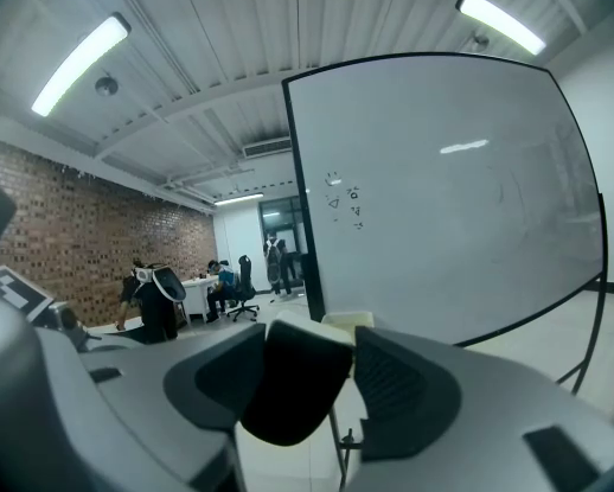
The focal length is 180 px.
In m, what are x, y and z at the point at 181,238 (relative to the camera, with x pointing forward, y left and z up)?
(3.195, 2.512, 0.112)

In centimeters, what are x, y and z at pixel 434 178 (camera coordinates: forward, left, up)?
(36.4, -31.4, 16.3)

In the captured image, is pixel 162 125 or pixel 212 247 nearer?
pixel 162 125

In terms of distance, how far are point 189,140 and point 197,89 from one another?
0.758 meters

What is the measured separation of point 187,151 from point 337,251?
2.843 metres

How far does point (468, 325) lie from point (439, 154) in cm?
45.2

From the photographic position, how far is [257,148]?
7.439 ft

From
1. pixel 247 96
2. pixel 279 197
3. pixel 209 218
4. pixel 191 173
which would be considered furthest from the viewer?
pixel 209 218

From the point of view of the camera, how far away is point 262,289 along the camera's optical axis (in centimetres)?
382.5

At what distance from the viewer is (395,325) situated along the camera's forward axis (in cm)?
40.6

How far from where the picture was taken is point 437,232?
1.215 feet

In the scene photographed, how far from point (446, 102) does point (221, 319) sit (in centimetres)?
373.8

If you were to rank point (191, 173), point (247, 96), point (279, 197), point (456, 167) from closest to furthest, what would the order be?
point (456, 167) < point (247, 96) < point (191, 173) < point (279, 197)

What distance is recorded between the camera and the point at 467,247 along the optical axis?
351 mm

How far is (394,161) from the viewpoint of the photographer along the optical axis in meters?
0.388

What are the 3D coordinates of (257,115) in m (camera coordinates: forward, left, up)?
(1.907, 0.639, 1.647)

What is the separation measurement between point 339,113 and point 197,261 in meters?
4.106

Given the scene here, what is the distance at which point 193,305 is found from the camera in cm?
292.0

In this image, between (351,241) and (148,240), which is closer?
(351,241)

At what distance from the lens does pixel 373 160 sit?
0.401 m

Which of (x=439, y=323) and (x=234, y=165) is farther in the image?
(x=234, y=165)

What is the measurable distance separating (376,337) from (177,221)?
4.015m

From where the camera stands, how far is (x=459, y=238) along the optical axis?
0.356m
